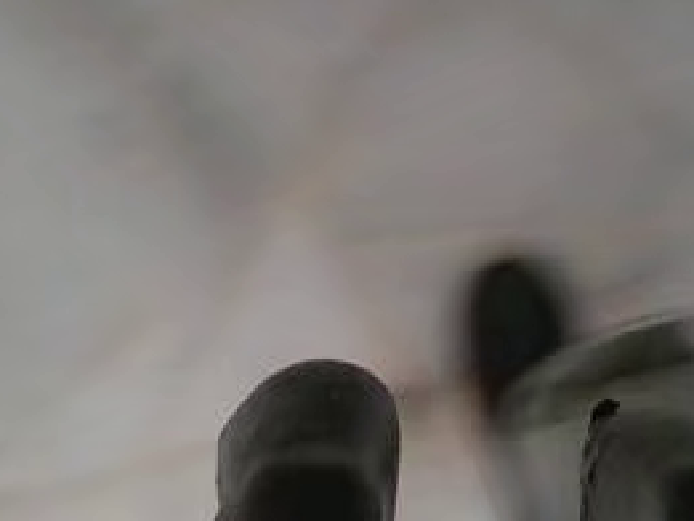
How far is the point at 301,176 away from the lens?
60.3cm

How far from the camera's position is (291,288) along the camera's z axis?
0.61 metres

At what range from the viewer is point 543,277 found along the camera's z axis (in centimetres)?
60.1

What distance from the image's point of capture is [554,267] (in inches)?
23.62

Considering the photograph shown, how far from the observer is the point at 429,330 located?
60.7cm

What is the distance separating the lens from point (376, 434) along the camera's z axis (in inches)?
3.58

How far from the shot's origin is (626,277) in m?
0.60

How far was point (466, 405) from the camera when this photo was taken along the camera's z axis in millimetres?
612

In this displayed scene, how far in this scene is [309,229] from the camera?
0.60 m
